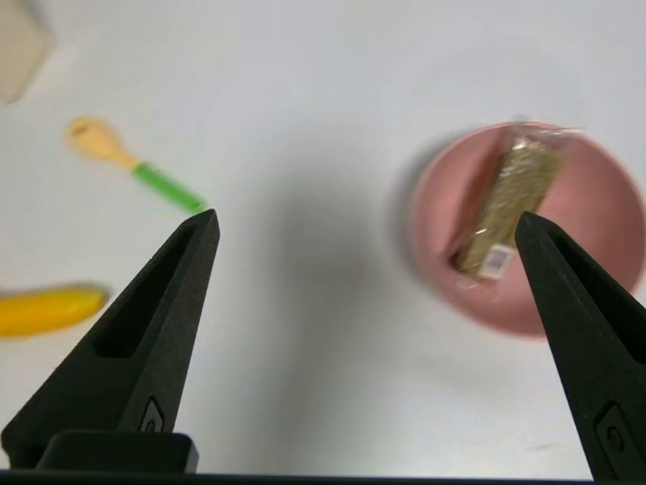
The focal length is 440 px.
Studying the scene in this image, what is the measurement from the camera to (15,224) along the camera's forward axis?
43.5 centimetres

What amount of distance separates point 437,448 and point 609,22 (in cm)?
40.9

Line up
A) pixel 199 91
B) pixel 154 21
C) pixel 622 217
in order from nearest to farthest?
pixel 622 217, pixel 199 91, pixel 154 21

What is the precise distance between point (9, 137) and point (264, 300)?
1.132 ft

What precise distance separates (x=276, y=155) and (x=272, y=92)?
7.1 centimetres

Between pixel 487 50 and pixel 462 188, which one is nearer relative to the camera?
pixel 462 188

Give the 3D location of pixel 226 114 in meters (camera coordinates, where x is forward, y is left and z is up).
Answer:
(0.436, 0.096, 0.128)

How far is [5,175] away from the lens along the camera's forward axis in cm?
45.6

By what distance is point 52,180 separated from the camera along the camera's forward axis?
44.4 cm

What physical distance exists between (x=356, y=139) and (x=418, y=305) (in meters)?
0.162

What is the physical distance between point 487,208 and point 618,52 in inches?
9.17

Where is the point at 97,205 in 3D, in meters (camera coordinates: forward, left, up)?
(0.426, 0.220, 0.036)

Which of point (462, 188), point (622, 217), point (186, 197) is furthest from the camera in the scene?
point (186, 197)

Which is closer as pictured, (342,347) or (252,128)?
(342,347)

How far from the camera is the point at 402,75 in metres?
0.419

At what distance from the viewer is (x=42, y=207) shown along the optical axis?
436 millimetres

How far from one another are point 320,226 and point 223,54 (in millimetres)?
223

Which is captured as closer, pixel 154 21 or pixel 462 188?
pixel 462 188

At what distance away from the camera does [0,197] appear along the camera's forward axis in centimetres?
44.8

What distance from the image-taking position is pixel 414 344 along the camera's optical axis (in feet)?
1.121

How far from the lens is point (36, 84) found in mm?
487

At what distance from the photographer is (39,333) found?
1.249 feet

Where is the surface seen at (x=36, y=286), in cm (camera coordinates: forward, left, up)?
(40.9, 26.8, -4.1)
